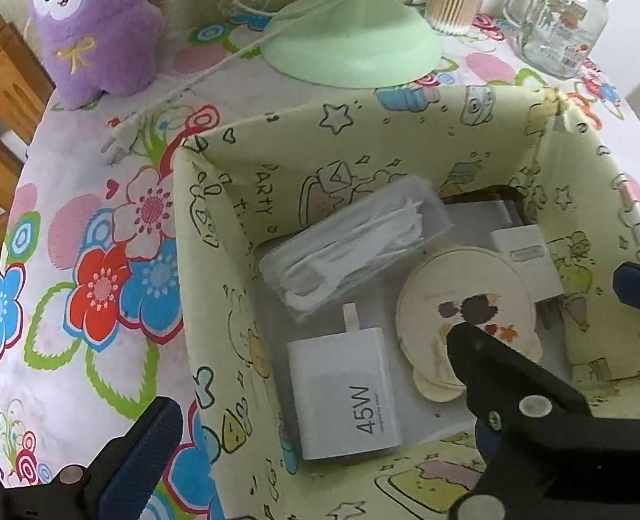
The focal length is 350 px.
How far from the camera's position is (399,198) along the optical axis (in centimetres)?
15.8

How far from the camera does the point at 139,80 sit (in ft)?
0.918

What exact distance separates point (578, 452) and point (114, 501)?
0.098m

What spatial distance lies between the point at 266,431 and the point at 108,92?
1.136 feet

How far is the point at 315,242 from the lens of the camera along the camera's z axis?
15.2 cm

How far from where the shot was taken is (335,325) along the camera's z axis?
189 millimetres

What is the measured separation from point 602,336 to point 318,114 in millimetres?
179

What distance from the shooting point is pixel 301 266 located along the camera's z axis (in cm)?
15.2

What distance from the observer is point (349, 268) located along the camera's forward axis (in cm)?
15.5

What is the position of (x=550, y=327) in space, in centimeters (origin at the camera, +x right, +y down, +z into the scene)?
(13.9, 3.7, 17.7)

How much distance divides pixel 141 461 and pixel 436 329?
0.479 feet

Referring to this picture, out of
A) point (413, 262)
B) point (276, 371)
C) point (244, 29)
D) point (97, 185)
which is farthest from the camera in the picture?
point (244, 29)

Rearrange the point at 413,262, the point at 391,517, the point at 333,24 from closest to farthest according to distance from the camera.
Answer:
the point at 391,517 < the point at 413,262 < the point at 333,24

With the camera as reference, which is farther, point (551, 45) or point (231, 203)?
point (551, 45)

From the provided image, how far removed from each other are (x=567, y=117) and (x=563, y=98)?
0.034 ft

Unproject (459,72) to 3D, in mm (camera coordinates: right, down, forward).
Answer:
(130, -183, 285)

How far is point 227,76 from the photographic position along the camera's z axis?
286mm

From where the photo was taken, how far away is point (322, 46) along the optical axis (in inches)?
10.64

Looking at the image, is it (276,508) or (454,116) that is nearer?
(276,508)

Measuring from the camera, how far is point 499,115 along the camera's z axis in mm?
143

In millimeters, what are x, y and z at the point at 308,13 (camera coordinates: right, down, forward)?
(-11, -232, 271)

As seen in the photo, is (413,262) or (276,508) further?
(413,262)

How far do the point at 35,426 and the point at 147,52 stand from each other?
333 mm
